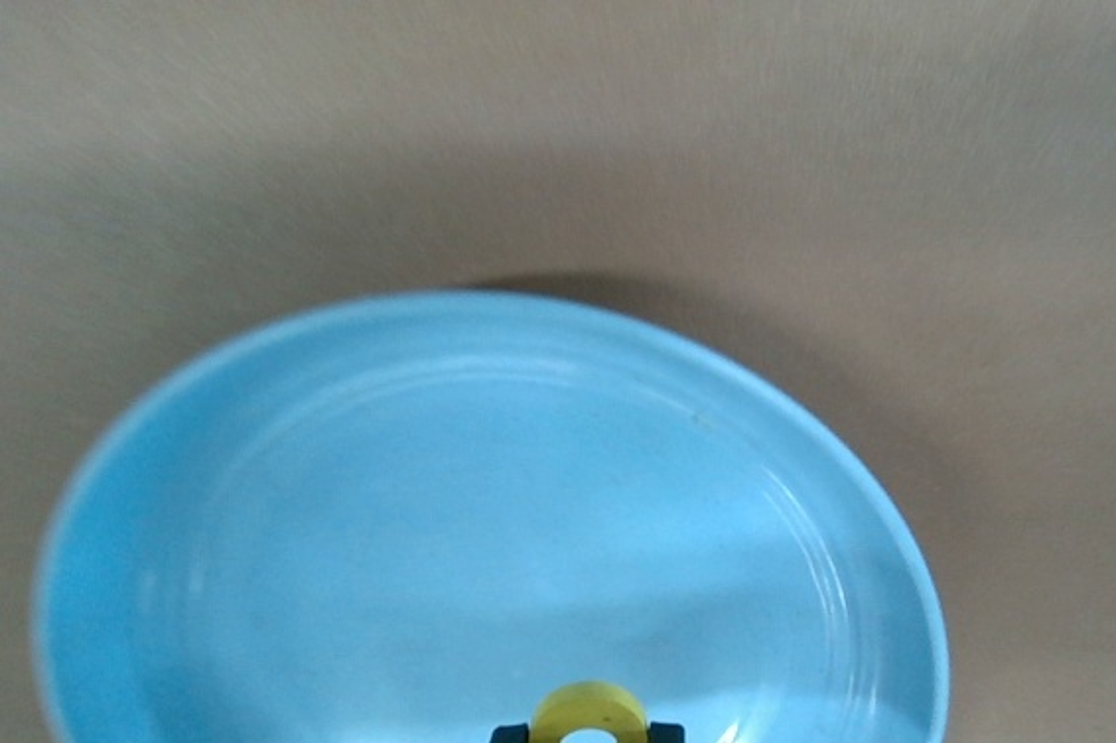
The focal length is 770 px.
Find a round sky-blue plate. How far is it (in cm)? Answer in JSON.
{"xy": [237, 592], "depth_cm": 18.0}
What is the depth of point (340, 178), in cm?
14.1
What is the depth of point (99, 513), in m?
0.154
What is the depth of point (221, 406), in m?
0.153
